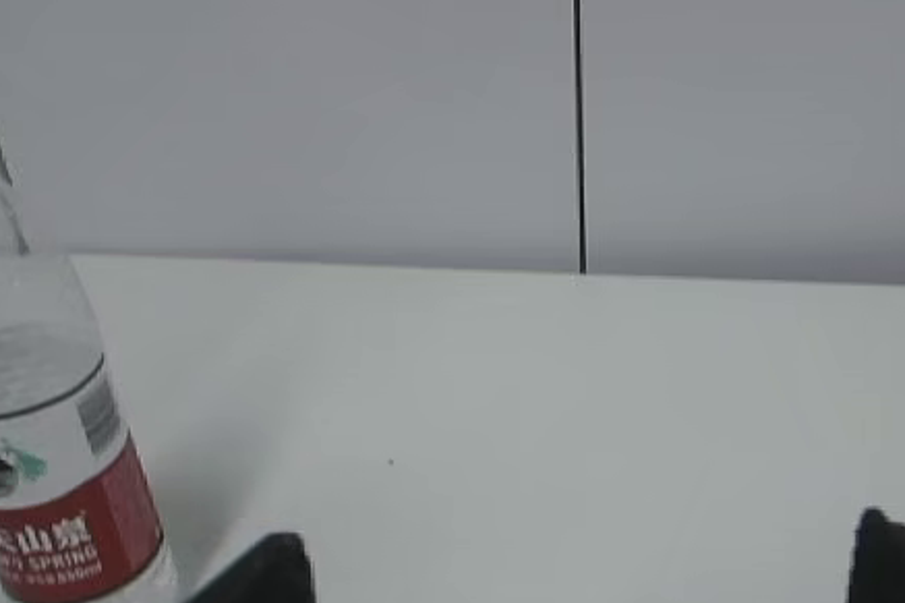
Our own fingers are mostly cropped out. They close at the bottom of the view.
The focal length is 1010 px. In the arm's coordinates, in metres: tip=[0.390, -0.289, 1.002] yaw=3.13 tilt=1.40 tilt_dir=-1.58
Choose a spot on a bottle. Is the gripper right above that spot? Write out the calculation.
Bottle: pixel (32, 429)
Going straight down, the gripper lands: below the picture
Offset right in the picture ~ -0.187 m
Offset up in the picture ~ 0.206 m
Picture right, in the arm's axes = (cos(yaw), sin(yaw)) = (cos(3.13), sin(3.13)) = (-1.000, 0.012)
Picture up, in the arm's axes = (-sin(yaw), cos(yaw)) = (-0.012, -1.000)
Move = offset right * picture right + offset up * picture up = -0.187 * (-1.000, 0.012) + 0.206 * (-0.012, -1.000) = (0.185, -0.208) m
Target = tip + move = (0.390, -0.289) + (0.185, -0.208) = (0.575, -0.497) m
Distance to move = sqrt(0.185**2 + (-0.208)**2) = 0.278 m
Lined up (within 0.02 m)? 0.278 >= 0.02, so no
